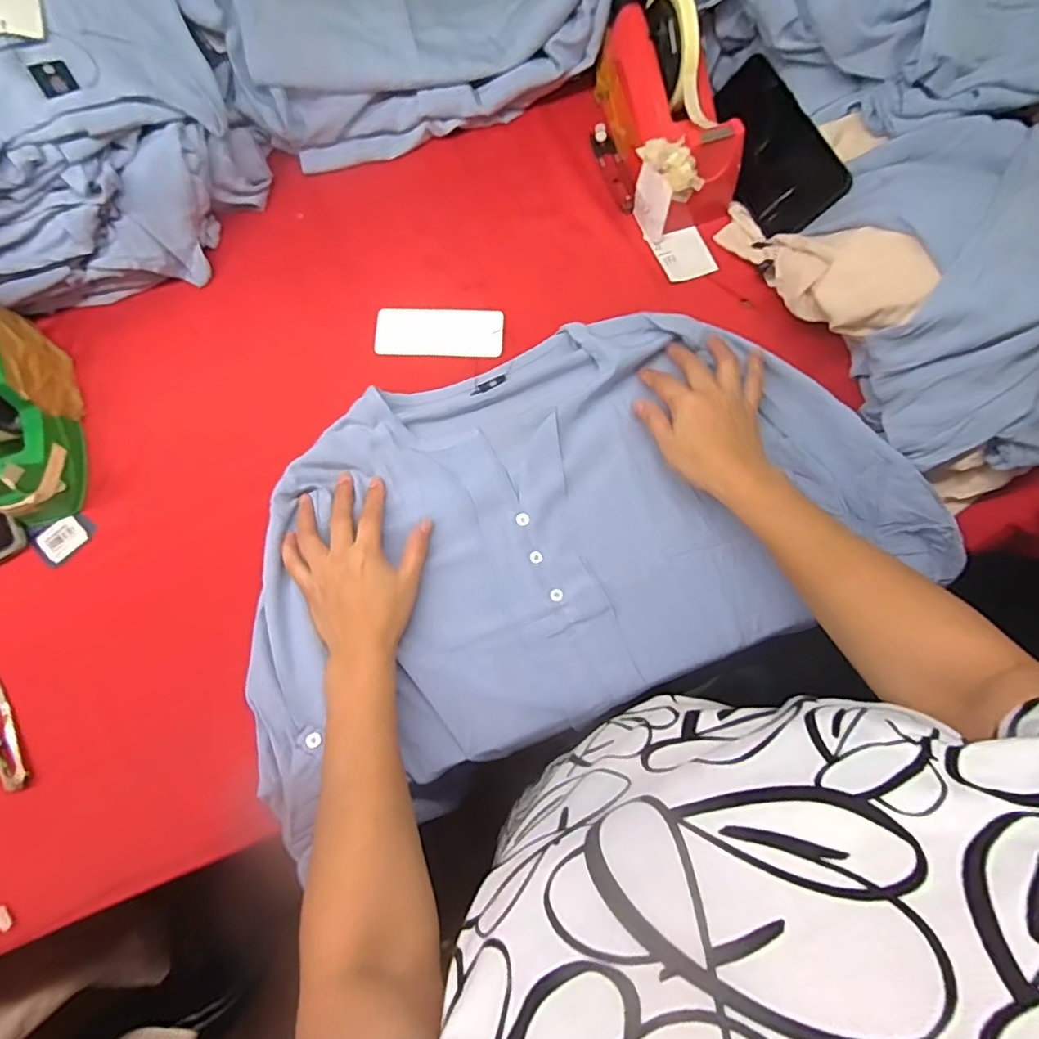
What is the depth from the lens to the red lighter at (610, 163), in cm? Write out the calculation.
Opposite edges: (591, 132), (633, 206)
Physical size parallel to the image plane ≈ 8.8 cm
Size in pixels = √((633 - 591)² + (206 - 132)²) = 85 px
Focal length ≈ 560 px
Depth = focal length · physical size / size in pixels = 560 · 8.8 / 85 = 58.0 cm
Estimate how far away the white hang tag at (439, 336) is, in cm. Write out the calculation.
Opposite edges: (374, 331), (503, 336)
Physical size parallel to the image plane ≈ 12.5 cm
Size in pixels = √((503 - 374)² + (336 - 331)²) = 129 px
Depth = focal length · physical size / size in pixels = 560 · 12.5 / 129 = 54.3 cm
